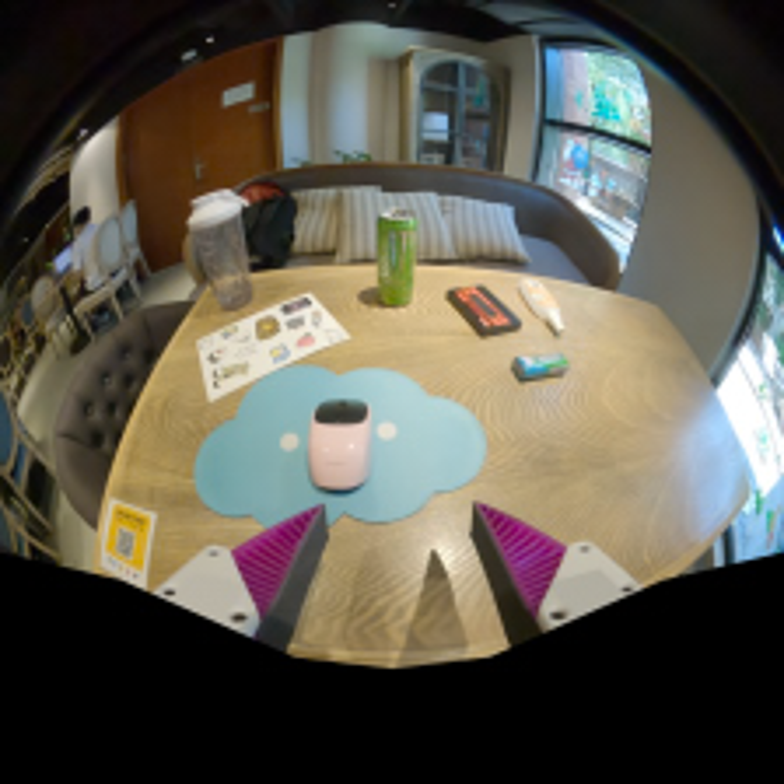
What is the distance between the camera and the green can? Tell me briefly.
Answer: The camera is 37.6 cm from the green can.
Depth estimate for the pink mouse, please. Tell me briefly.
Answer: It's 27.3 cm away.
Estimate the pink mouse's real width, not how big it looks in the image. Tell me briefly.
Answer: About 5.6 cm.
